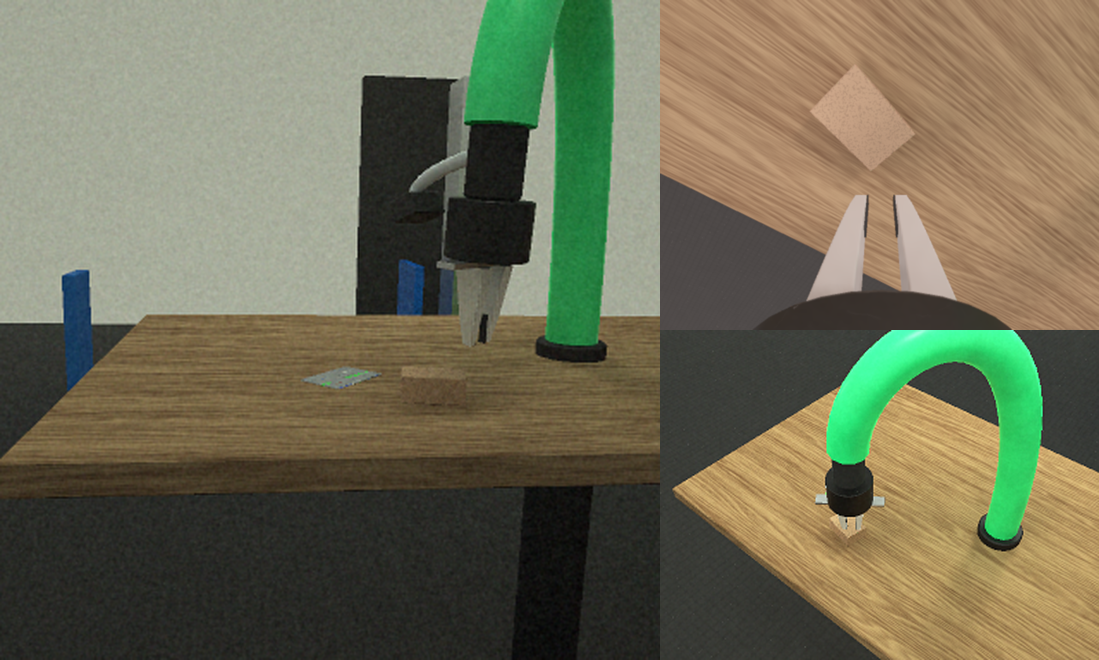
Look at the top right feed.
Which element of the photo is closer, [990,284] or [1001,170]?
[1001,170]

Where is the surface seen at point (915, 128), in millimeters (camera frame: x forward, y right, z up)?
(181, 32, 31)

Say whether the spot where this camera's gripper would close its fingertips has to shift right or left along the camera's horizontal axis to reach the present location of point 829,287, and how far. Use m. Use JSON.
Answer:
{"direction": "left", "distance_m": 0.017}

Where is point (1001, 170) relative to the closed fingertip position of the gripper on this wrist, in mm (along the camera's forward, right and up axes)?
(62, 115, 17)

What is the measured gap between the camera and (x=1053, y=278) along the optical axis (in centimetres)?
25.8

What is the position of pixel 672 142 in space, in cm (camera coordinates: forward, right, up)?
(18.2, -18.1, 2.0)

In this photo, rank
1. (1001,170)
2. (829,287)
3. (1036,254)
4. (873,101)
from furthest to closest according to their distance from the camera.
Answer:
(1036,254), (1001,170), (873,101), (829,287)

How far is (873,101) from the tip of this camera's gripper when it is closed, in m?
0.067

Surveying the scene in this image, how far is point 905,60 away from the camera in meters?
0.159

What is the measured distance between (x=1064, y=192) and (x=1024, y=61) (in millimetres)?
139

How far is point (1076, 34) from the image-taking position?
0.506ft

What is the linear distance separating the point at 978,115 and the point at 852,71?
111 mm

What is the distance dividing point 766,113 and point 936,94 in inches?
5.56

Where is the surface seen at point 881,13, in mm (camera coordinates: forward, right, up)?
(147, 2, 107)

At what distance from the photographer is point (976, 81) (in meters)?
0.166

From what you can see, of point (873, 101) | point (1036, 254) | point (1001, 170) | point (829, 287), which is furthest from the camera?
point (1036, 254)

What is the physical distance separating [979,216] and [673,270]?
177.4 cm

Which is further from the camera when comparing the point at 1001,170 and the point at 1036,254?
the point at 1036,254

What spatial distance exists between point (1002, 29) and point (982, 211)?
0.528 ft

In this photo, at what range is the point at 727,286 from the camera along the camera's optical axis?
1.299 m

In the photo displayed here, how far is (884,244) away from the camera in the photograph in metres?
0.232

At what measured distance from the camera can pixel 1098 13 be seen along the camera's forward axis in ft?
0.490

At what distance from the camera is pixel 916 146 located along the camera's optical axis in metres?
0.187

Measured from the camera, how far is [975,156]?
192mm

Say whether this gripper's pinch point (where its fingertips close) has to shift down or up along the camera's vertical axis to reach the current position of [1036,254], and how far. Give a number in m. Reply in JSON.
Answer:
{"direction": "down", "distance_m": 0.082}

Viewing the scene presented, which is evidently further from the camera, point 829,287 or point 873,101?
point 873,101

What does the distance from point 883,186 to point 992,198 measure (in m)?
0.111
